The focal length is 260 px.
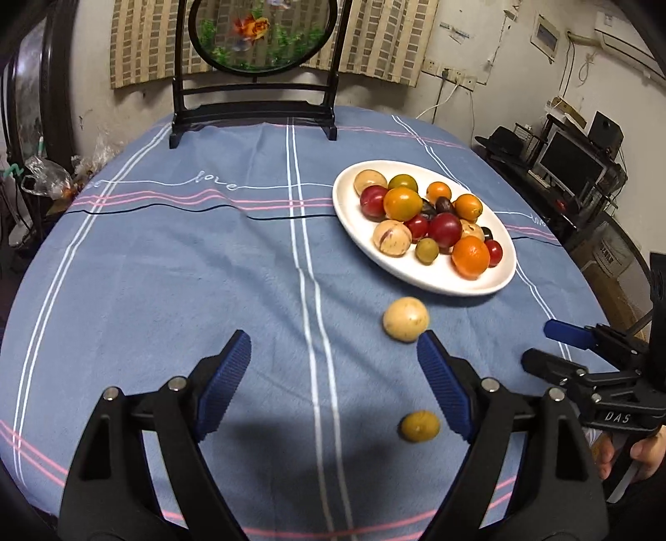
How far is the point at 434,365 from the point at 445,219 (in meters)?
0.214

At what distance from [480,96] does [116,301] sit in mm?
1651

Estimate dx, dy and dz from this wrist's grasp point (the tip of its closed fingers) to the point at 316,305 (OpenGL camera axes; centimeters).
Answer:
(-1.4, 0.0, -8.6)

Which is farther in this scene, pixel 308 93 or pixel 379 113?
pixel 308 93

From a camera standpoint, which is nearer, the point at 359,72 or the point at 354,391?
the point at 354,391

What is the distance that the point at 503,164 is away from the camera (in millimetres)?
1052

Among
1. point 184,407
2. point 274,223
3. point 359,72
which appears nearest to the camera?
point 184,407

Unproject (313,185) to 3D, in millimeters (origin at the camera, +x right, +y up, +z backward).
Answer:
(-28, 110, -344)

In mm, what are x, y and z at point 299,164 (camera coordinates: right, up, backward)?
(-54, 160, -385)

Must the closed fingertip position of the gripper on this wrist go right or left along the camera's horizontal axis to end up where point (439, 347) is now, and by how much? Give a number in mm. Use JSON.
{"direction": "right", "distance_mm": 44}

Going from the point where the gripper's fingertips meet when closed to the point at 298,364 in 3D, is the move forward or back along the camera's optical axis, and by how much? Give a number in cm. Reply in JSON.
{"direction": "forward", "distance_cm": 5.1}

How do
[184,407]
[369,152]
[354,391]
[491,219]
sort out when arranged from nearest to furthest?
[184,407]
[354,391]
[491,219]
[369,152]

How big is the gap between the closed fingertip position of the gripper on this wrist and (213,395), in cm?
7.2

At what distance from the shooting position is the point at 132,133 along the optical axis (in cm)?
87.4

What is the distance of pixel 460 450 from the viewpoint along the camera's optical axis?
142 millimetres

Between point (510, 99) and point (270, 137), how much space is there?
1495 millimetres

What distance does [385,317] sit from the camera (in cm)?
19.8

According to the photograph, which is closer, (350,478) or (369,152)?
(350,478)

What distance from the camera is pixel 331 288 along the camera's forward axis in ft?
0.779

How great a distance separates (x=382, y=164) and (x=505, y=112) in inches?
55.44

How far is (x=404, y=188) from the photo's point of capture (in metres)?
0.264

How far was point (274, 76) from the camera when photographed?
2.942 ft

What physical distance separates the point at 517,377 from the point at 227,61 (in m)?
0.688

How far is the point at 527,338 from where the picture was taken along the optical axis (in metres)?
0.224

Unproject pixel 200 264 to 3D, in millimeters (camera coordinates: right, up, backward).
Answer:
(-128, 1, -225)

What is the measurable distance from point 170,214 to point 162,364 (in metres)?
0.179

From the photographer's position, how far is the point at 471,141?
1.224 m
